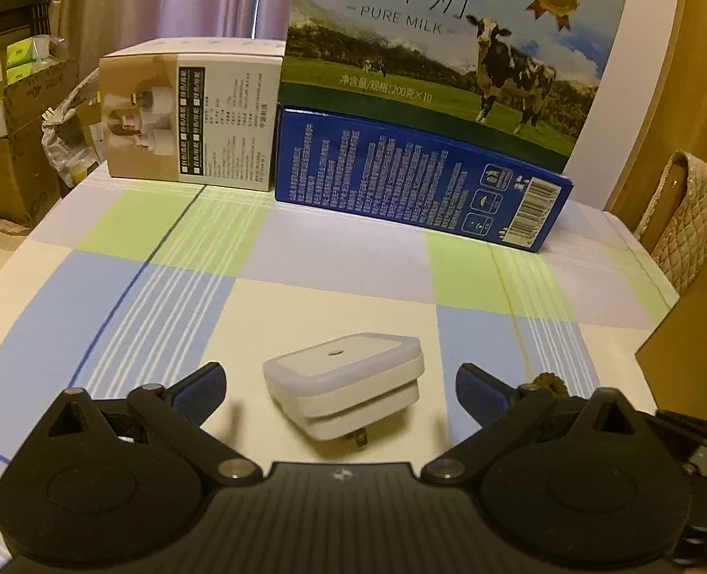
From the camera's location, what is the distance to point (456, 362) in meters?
0.23

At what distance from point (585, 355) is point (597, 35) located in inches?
10.92

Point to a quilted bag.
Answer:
[692,215]

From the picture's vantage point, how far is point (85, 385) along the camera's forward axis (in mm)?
157

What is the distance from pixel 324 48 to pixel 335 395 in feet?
0.80

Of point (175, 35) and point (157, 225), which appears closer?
point (157, 225)

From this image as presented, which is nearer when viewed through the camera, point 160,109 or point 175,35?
point 160,109

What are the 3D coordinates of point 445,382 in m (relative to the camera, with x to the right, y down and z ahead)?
(0.057, 0.059, 0.213)

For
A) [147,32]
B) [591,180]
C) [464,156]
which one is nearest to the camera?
[464,156]

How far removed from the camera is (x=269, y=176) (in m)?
0.32

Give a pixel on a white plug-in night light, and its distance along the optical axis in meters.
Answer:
(345, 388), 0.136 meters

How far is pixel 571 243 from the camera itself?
388 millimetres

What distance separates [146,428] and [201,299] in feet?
0.52

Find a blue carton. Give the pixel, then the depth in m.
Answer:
(419, 177), 0.300 m

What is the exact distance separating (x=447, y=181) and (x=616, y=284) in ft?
0.83

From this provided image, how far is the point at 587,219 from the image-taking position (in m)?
0.47

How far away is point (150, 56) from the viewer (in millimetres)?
226

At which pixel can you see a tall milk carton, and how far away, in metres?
[448,57], 0.231 metres

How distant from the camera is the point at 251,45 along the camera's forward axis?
0.27m

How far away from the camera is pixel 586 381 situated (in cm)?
23.2

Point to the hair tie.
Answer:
(551, 383)

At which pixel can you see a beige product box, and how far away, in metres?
(191,115), 0.269 metres

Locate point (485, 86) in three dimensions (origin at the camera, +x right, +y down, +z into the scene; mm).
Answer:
(108, -162, 244)
